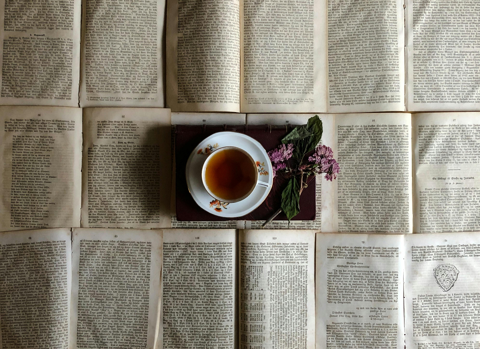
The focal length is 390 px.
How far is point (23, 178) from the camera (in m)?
0.685
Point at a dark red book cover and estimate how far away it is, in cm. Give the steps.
Location: (279, 182)
Edge pixels: (175, 156), (314, 196)
Size in pixels = √((314 − 175)² + (196 − 156)²) = 145 px
Physical size ≈ 23.9 cm
Depth = focal length × physical size / size in pixels = 390 × 23.9 / 145 = 64.3 cm
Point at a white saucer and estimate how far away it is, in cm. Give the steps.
Location: (201, 158)
Edge pixels: (221, 216), (235, 132)
Size in pixels = √((235 − 221)² + (216 − 132)²) = 85 px
Physical size ≈ 13.7 cm
Depth = focal length × physical size / size in pixels = 390 × 13.7 / 85 = 62.9 cm
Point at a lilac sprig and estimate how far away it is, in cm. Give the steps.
Location: (307, 168)
Edge pixels: (268, 156), (339, 166)
Size in pixels = √((339 − 268)² + (166 − 156)²) = 72 px
Physical size ≈ 11.8 cm
Depth = focal length × physical size / size in pixels = 390 × 11.8 / 72 = 63.9 cm
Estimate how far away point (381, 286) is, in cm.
69.1
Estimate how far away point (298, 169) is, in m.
0.646
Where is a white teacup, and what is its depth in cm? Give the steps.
Location: (230, 174)
Edge pixels: (202, 166), (269, 186)
Size in pixels = √((269 − 202)² + (186 − 166)²) = 70 px
Physical size ≈ 10.9 cm
Depth = focal length × physical size / size in pixels = 390 × 10.9 / 70 = 60.7 cm
